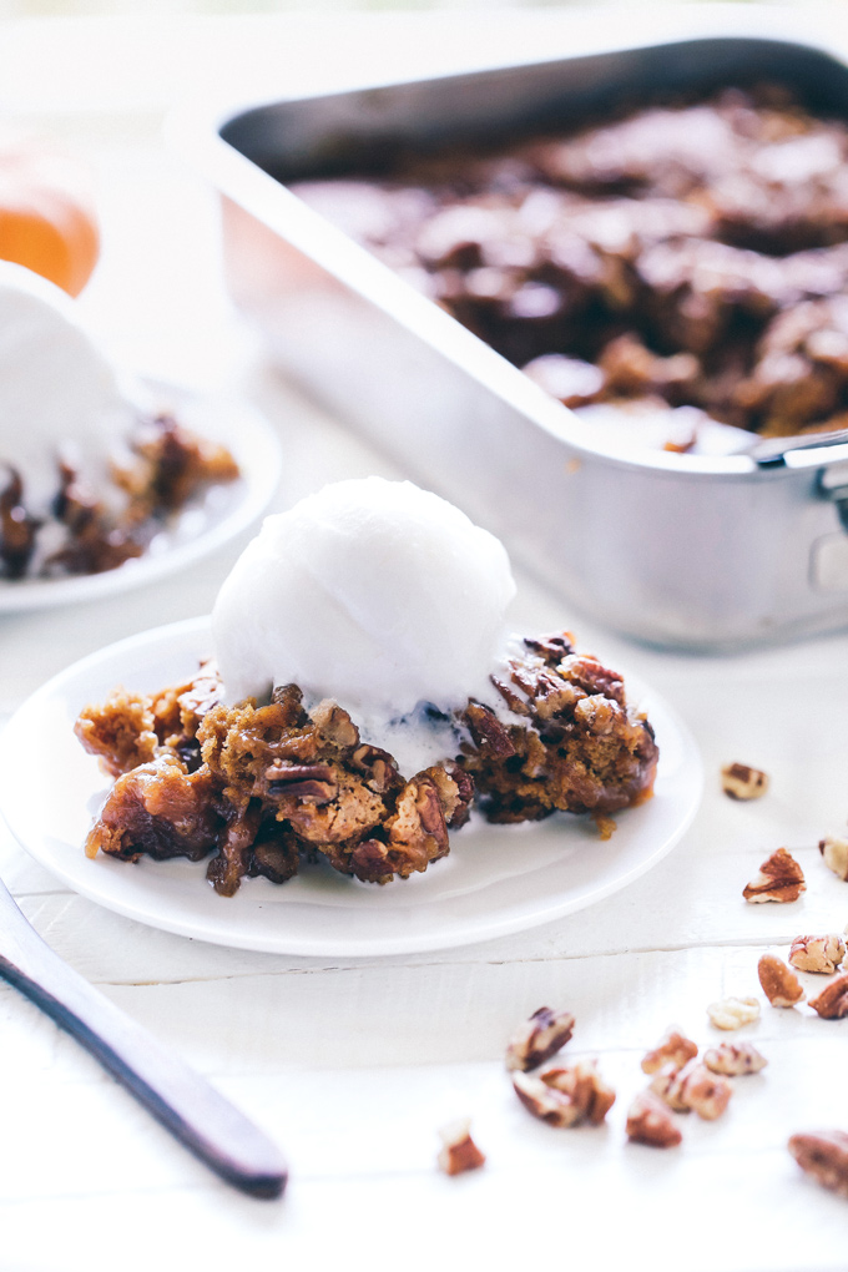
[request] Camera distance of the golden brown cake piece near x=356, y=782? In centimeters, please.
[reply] Roughly 42.0 centimeters.
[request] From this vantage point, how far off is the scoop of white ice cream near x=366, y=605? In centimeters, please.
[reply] Roughly 42.8 centimeters.
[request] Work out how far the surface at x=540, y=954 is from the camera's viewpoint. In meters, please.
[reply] Roughly 0.425 meters.
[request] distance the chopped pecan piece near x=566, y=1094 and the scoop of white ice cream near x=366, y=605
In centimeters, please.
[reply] Roughly 10.7 centimeters.
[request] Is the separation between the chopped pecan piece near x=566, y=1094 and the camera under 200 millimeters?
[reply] No.
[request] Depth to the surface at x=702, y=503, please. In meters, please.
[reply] Roughly 0.484 meters.
